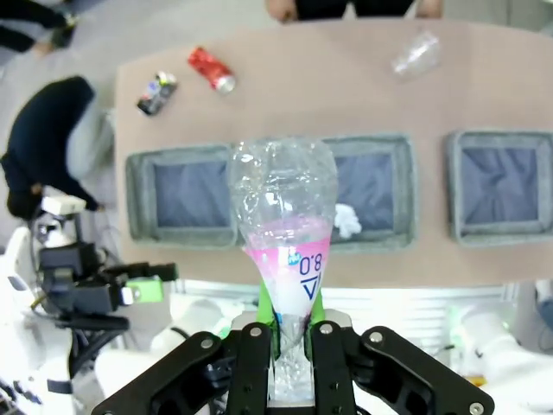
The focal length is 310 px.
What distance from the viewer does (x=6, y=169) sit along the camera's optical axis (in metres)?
1.14

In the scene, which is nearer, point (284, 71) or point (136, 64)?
point (284, 71)

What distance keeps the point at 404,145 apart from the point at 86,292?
1.908 feet

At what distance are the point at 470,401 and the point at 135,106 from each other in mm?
890

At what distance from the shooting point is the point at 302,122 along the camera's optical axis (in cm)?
65.9

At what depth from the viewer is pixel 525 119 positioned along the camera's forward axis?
0.52 m

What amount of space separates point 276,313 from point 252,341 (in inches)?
0.71

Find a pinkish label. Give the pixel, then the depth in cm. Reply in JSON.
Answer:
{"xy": [295, 270], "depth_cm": 11.0}

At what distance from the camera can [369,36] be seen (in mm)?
595

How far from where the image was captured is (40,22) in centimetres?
168.4

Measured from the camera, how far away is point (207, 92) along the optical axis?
2.317ft

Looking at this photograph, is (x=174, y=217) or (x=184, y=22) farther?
(x=184, y=22)

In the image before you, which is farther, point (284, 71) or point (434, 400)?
point (284, 71)

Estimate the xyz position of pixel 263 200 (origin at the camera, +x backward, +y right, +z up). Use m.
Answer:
(-0.108, -0.004, 0.005)

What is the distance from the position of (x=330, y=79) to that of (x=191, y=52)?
35.7 centimetres

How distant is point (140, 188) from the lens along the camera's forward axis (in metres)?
0.76

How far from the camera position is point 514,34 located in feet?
1.61

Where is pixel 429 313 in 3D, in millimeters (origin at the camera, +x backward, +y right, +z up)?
(-771, 429, -271)
